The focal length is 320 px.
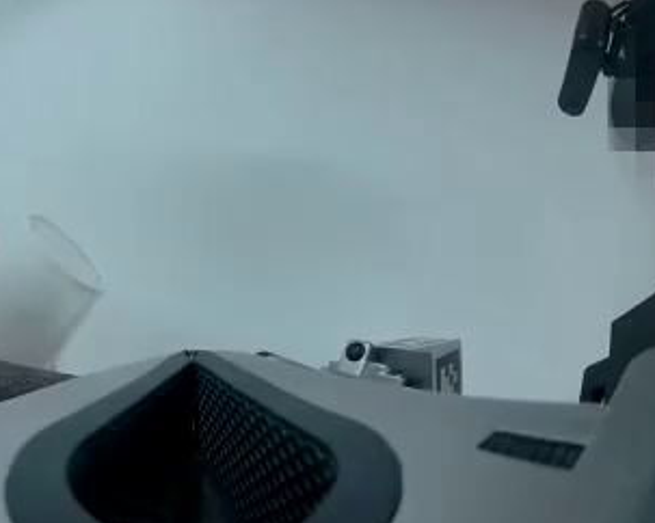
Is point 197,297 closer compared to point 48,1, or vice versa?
point 197,297

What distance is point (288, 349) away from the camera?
531 mm

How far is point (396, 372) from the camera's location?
0.27m

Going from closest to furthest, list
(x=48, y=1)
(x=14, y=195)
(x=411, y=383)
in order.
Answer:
(x=411, y=383) < (x=14, y=195) < (x=48, y=1)

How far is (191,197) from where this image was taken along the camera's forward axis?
1.997ft

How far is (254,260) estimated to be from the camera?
1.878 feet

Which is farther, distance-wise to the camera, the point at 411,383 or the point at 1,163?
the point at 1,163

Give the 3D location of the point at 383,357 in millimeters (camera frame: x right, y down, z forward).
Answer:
(47, 78, 286)

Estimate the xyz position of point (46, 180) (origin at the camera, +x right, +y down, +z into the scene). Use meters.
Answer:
(-0.718, -0.185, 0.620)

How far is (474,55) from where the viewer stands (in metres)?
0.72

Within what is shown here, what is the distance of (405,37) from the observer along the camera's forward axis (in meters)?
0.74

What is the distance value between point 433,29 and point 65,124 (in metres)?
1.08

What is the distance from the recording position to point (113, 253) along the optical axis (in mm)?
570

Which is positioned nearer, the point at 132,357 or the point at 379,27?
the point at 132,357

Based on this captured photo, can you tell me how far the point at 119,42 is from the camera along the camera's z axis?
792mm

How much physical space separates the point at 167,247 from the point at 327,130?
1.322ft

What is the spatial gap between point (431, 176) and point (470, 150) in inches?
4.13

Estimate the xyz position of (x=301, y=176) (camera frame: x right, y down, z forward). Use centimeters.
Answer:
(-4.4, -16.1, 62.4)

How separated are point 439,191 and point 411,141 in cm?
11.5

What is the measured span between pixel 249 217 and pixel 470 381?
0.45 m

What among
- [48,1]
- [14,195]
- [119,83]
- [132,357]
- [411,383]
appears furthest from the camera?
[48,1]

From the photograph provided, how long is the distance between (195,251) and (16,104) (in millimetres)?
1007

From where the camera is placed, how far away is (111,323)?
1.734ft
